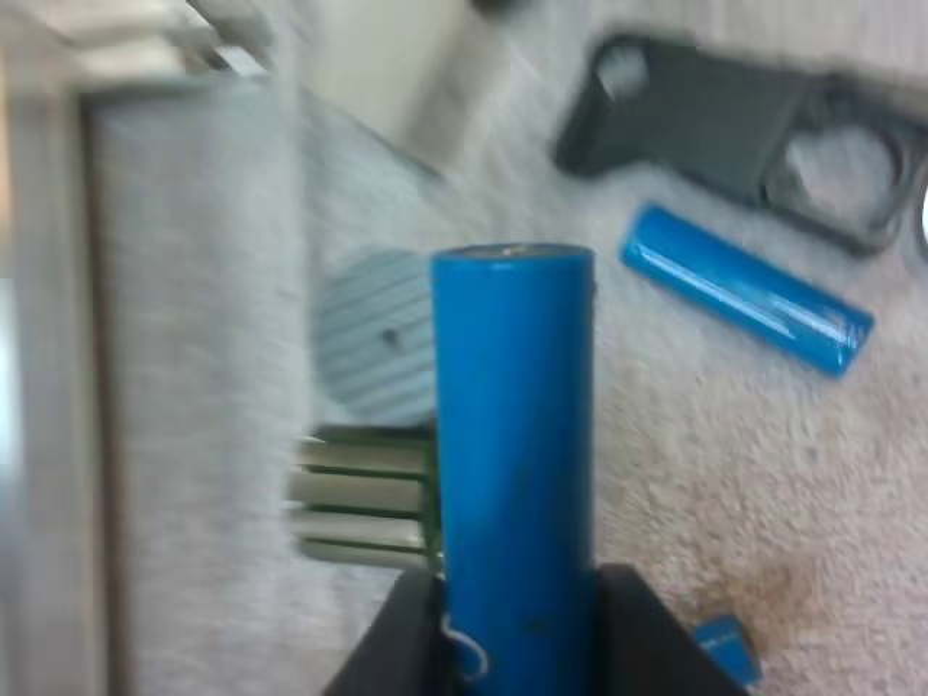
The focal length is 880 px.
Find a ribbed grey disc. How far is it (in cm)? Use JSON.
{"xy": [371, 326], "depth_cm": 23.8}
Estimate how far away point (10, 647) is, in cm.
24.5
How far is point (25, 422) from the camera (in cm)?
25.1
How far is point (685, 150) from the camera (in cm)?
22.6
